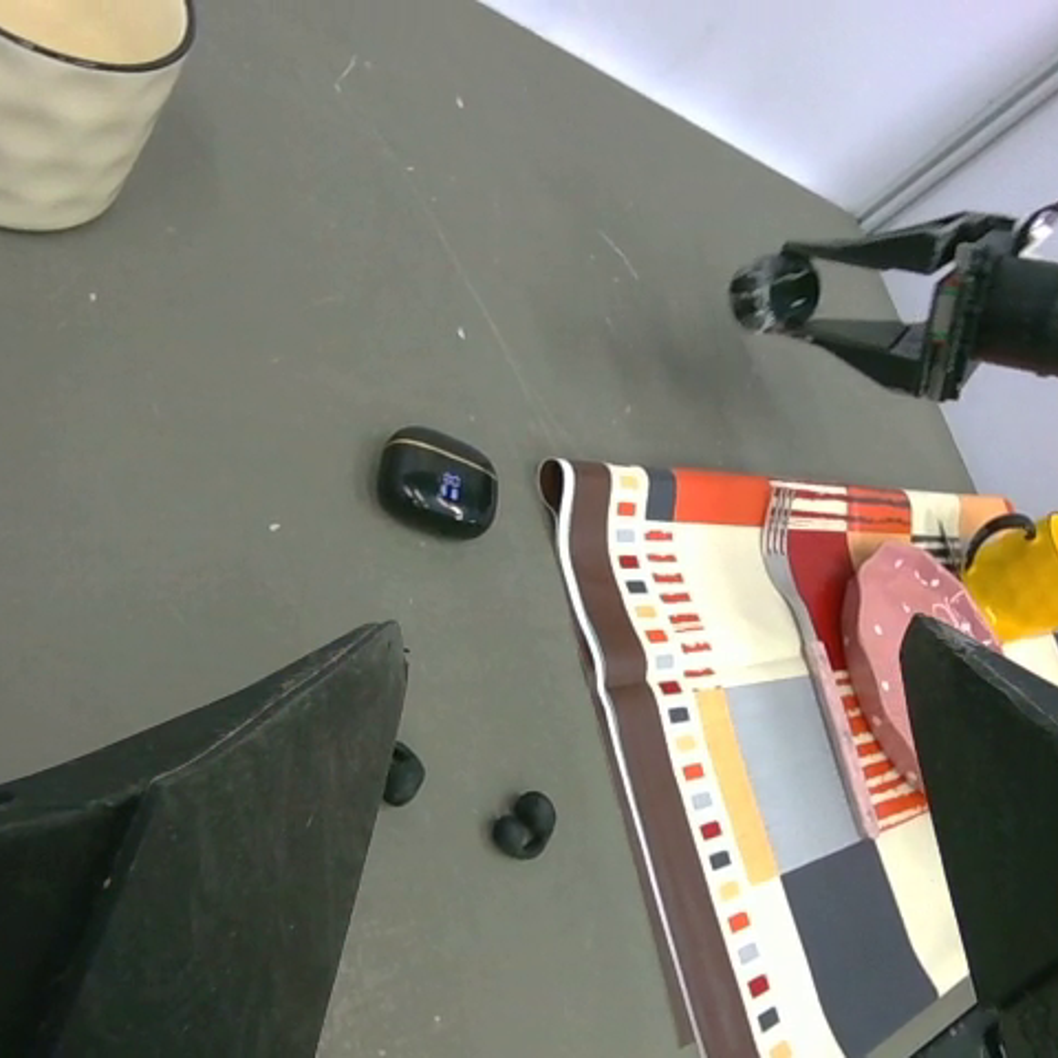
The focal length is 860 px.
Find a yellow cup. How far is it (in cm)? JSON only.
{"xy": [1041, 574], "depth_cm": 66.5}
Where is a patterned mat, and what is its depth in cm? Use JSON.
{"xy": [810, 774], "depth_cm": 47.8}
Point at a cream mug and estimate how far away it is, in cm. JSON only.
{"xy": [36, 102], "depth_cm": 25.9}
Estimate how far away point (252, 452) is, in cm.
33.3
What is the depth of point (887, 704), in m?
0.53
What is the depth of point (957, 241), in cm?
42.5
